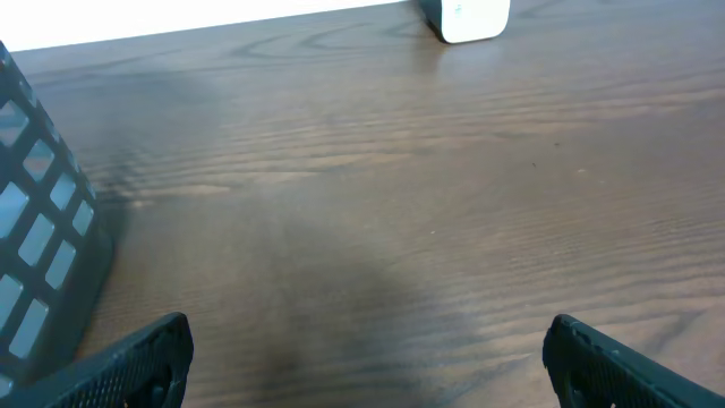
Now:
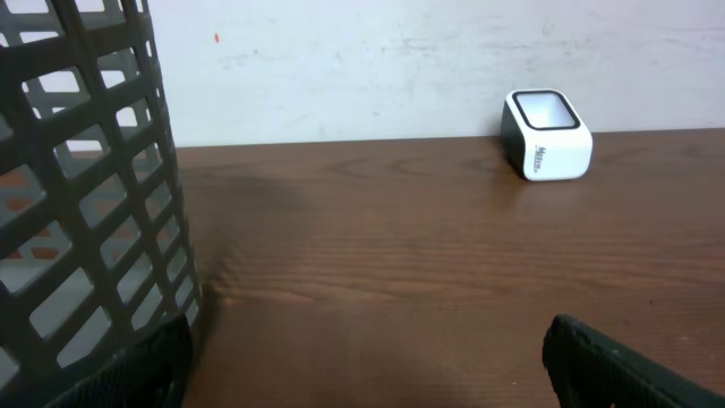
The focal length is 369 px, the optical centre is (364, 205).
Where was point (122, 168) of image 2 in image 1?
out of view
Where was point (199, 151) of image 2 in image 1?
[74, 49]
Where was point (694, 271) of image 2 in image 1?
[596, 112]
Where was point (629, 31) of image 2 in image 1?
out of view
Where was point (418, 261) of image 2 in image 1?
[338, 135]
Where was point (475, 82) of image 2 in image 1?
out of view
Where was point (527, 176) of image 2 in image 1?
[446, 38]
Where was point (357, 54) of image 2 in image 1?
out of view
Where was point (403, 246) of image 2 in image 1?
[322, 123]
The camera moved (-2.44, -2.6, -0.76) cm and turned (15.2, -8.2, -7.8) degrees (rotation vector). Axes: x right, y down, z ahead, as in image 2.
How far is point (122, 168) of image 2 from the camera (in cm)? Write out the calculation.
Match in image 1: out of view, so can't triangulate
Depth by eye ≈ 16.3 cm
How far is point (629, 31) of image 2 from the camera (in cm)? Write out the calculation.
Match in image 1: out of view, so can't triangulate
Depth by eye ≈ 55.9 cm
